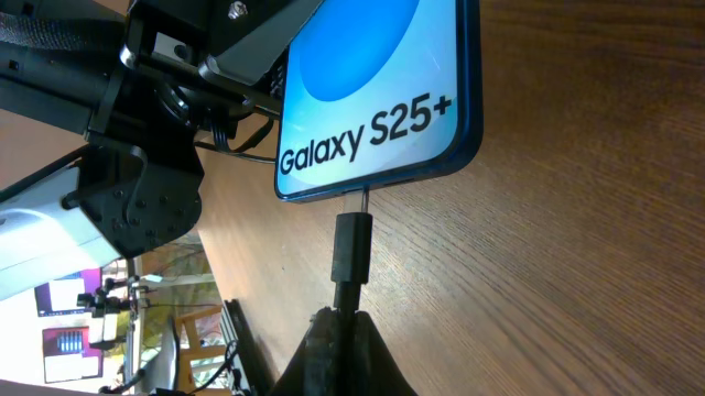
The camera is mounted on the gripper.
**Which of point <209, 110> and point <162, 259> is the camera farther from? Tell me briefly.**
Comparing point <209, 110> with point <162, 259>, the object at greater depth is point <162, 259>.

**Q: distance between point <162, 259> and point <408, 308> (mm)? No need to be exact. Tell me briefly.**
The vector from point <162, 259> to point <408, 308> has a length of 2266 millimeters.

**From this vantage point, how far off is point <77, 223> (mm)? No need to be exact. Tell me briefly.**
Point <77, 223> lies at roughly 220 millimeters from the camera.

**Depth ordering question: point <271, 344> in front of point <407, 134> relative to the camera? True or false?**
false

**which one closer to camera, point <408, 308> or point <697, 121>? Tell me briefly.**
For point <408, 308> versus point <697, 121>, closer to the camera is point <697, 121>.

**If you measured straight from point <271, 344> to point <697, 121> with a ruler, what would you get (mm)? No need to be exact. Tell me briefly.**
The 3D distance between point <271, 344> and point <697, 121> comes to 491 millimeters.

